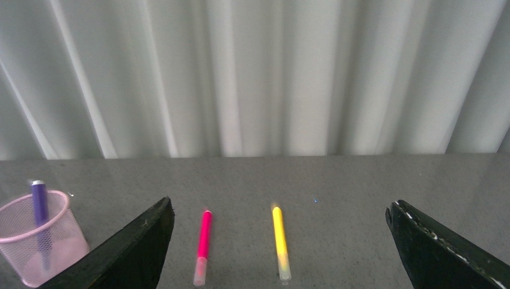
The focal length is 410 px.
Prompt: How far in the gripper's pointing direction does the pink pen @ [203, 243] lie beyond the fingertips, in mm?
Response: Roughly 289 millimetres.

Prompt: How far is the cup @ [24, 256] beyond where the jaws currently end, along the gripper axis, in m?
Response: Something like 0.216 metres.

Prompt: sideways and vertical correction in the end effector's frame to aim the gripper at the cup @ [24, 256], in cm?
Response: Shift 23.5 centimetres to the left and 22.4 centimetres down.

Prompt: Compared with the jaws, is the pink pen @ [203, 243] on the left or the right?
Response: Should be left.

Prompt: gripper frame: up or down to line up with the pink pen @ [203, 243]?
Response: You'd move down.

